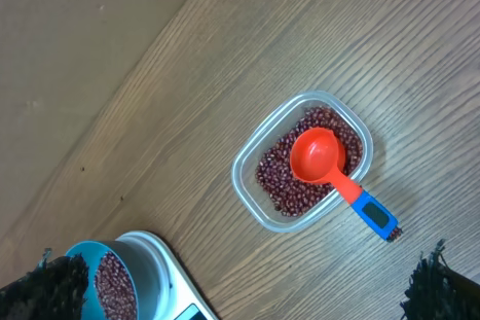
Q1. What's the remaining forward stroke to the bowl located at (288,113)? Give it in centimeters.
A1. The axial distance from the jaws to the bowl located at (288,113) is 29.7 cm.

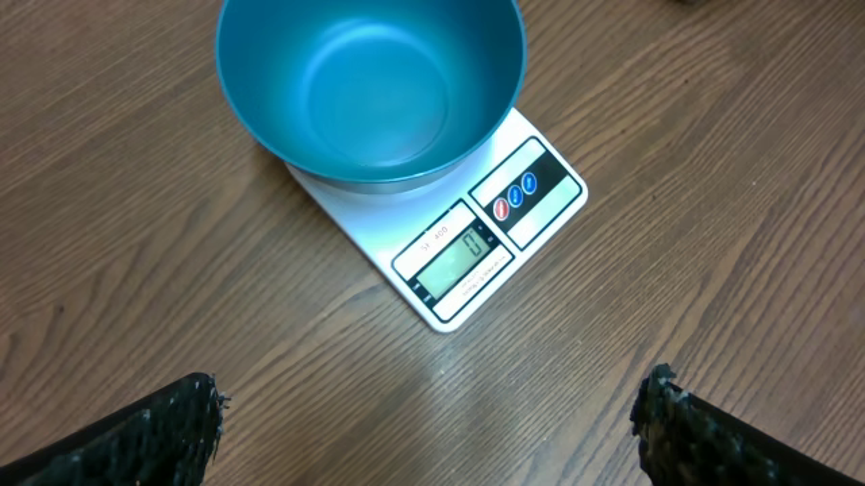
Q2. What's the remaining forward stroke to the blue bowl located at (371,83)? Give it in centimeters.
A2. The axial distance from the jaws to the blue bowl located at (371,83) is 24.4 cm.

